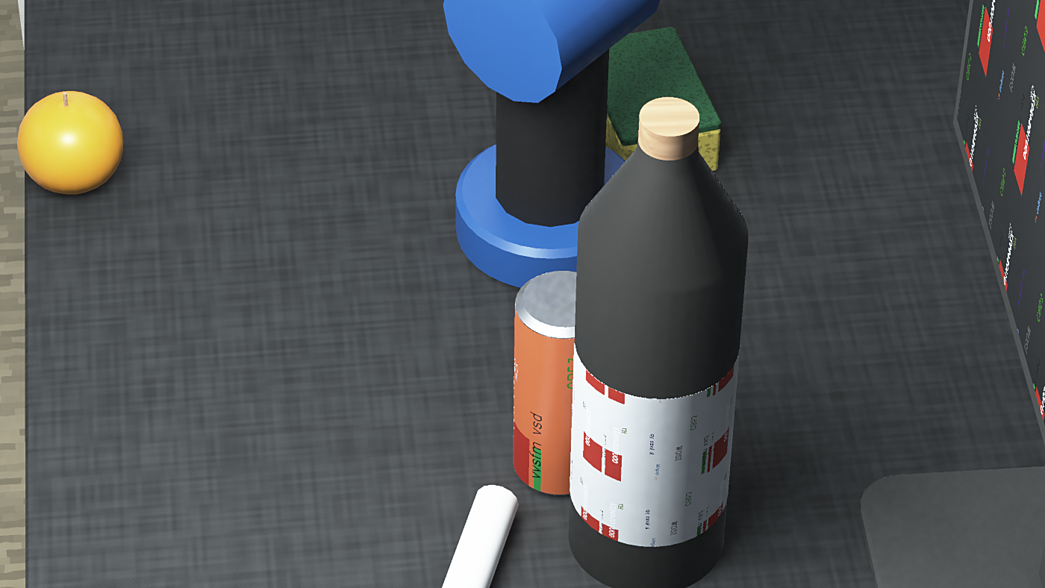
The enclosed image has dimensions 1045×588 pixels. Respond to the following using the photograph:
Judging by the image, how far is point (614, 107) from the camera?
2.005 m

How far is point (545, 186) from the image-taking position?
1910 millimetres

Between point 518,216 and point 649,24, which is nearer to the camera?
point 518,216

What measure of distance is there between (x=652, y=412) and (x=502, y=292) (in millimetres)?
293

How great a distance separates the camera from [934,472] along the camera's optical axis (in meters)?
1.822

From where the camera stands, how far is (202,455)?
1839 millimetres

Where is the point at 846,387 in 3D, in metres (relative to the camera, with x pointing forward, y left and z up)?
(1.885, -0.192, -0.056)

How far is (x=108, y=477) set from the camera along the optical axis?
1.826 meters

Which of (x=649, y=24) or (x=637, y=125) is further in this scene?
(x=649, y=24)

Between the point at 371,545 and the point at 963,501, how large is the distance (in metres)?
0.336

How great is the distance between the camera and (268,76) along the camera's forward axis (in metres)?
2.087

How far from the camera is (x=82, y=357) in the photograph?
1.896 metres

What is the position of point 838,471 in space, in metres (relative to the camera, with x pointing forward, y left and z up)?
(1.835, -0.182, -0.103)

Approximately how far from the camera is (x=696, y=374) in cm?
165.2

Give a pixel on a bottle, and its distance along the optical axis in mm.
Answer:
(655, 361), 1640 mm

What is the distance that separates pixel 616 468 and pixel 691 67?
41.2 cm

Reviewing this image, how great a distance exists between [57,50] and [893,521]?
669 millimetres

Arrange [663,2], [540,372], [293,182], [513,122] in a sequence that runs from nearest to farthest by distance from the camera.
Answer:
[540,372] < [513,122] < [293,182] < [663,2]
